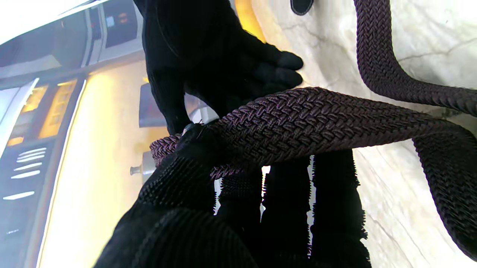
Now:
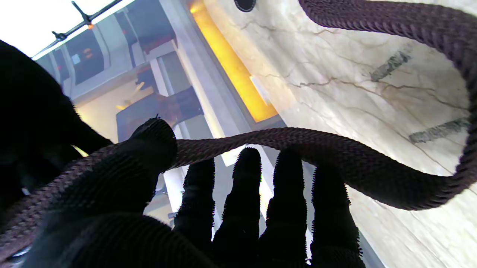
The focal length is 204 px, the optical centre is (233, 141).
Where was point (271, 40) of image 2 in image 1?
[317, 49]
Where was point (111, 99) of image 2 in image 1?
[139, 69]
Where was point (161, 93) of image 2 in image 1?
hidden
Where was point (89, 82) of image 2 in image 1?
[120, 48]
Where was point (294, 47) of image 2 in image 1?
[343, 64]
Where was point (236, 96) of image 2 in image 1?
hidden
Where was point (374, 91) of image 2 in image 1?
hidden
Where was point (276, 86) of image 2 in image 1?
hidden
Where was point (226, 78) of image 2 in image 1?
hidden
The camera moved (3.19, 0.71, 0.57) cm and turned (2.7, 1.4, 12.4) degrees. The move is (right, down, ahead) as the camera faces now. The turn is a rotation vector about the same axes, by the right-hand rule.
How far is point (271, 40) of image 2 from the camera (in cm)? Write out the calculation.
In image 1: (317, 49)
Lens distortion: small
With the camera's turn undone = (317, 49) rotated by (-2.7, -1.4, -12.4) degrees = (290, 46)
Disparity in x = 290 - 271 = 19 px
Pixels from centre = 290 - 233 = 57 px
Depth = (focal length * move right - pixels from centre * move ahead) / disparity = (204 * 3.19 - 57 * 0.57) / 19 = (650.76 - 32.49) / 19 = 618.27 / 19 = 32.5 cm
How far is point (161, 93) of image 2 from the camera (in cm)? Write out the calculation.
In image 1: hidden, so can't triangulate
Estimated depth ~ 63.3 cm
